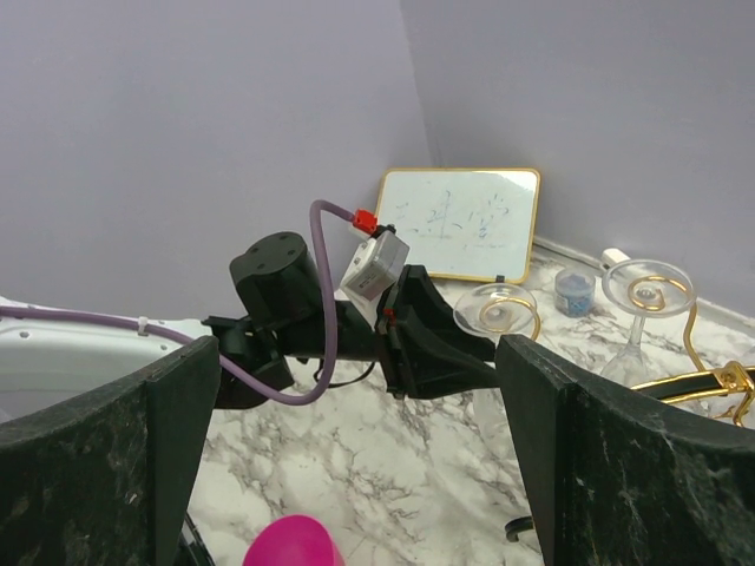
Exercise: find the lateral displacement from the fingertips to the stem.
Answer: 237 mm to the right
